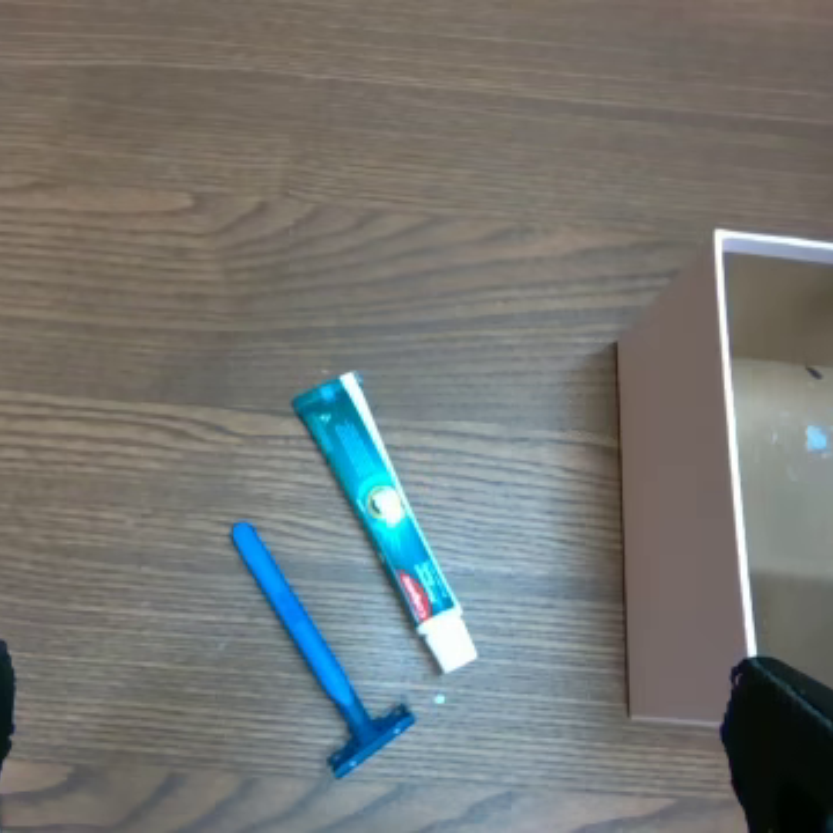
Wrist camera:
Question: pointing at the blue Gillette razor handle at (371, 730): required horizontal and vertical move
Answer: 0.3cm to the right, 17.9cm down

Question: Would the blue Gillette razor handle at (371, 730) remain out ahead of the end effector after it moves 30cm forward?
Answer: nope

